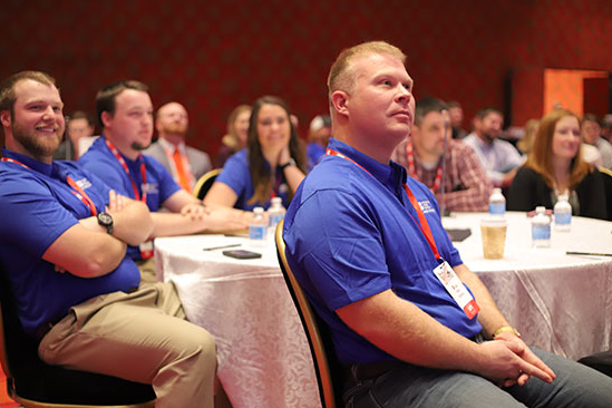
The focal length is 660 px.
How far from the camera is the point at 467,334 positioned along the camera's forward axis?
4.98ft

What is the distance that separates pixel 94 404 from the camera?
1.85 metres

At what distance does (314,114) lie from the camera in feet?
29.3

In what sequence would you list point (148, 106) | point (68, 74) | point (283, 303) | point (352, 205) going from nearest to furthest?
1. point (352, 205)
2. point (283, 303)
3. point (148, 106)
4. point (68, 74)

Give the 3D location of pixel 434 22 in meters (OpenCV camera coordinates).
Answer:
(1.91, -2.69, 9.74)

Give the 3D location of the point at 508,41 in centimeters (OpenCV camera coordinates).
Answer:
(320, -256, 1035)

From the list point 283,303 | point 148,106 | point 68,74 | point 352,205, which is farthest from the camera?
point 68,74

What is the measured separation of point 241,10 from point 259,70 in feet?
2.58

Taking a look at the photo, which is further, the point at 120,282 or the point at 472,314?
the point at 120,282

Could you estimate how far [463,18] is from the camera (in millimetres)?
9965

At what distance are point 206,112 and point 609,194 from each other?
5518mm

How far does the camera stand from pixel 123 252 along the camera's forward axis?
212 centimetres

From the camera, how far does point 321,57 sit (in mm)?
8942

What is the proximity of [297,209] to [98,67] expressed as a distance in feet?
22.1

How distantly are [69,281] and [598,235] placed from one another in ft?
6.62

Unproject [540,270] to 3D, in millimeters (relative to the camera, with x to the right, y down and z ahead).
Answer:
(725, 205, 2038)

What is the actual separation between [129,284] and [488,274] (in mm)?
1161

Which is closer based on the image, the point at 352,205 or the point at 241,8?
the point at 352,205

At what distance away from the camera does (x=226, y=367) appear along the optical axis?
2.17 m

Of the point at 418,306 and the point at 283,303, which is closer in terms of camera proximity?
the point at 418,306

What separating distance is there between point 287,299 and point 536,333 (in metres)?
0.80

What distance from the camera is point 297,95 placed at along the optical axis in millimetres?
8833

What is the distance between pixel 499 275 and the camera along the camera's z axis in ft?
6.62
